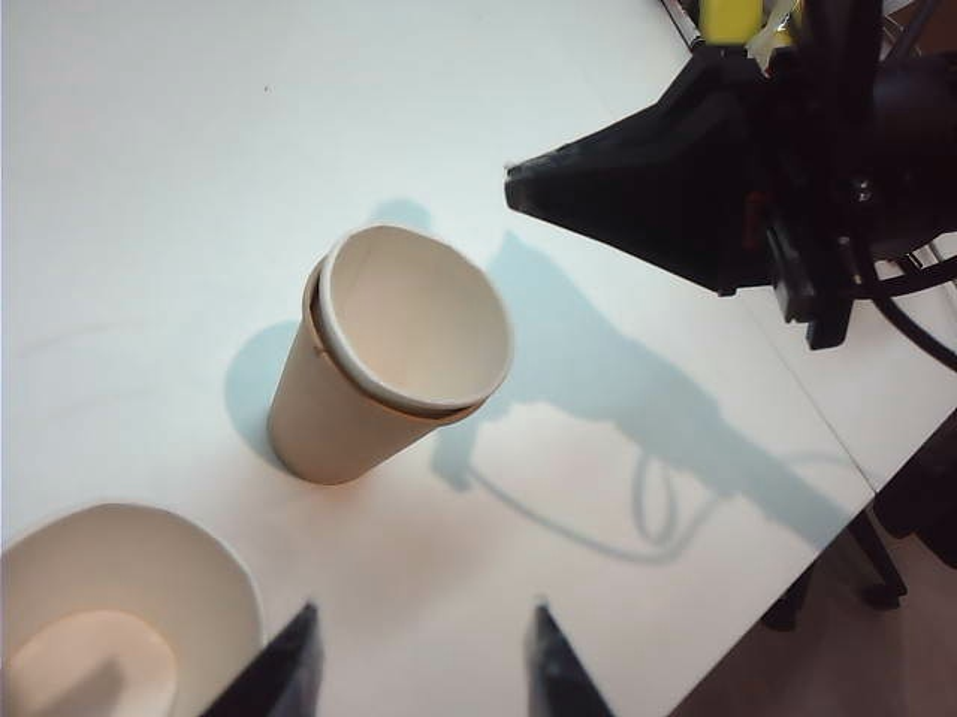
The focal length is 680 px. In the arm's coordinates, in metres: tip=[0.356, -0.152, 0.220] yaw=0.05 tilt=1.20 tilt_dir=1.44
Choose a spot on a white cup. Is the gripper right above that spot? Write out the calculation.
White cup: at (130, 611)
Going straight down, the gripper lands: below the picture
Error right in the picture ≈ -0.044 m
Error up in the picture ≈ 0.045 m
Picture right, in the arm's axes = (cos(yaw), sin(yaw)) = (cos(0.05), sin(0.05)) = (0.999, 0.050)
Picture up, in the arm's axes = (-sin(yaw), cos(yaw)) = (-0.050, 0.999)
Move = error right × picture right + error up × picture up = -0.044 × (0.999, 0.050) + 0.045 × (-0.050, 0.999) = (-0.046, 0.043) m
New position = tip + move = (0.356, -0.152) + (-0.046, 0.043) = (0.310, -0.109) m
Length of the move = √((-0.046)² + 0.043²) = 0.063 m
Lined up (within 0.02 m)? 0.063 ≥ 0.02, so no
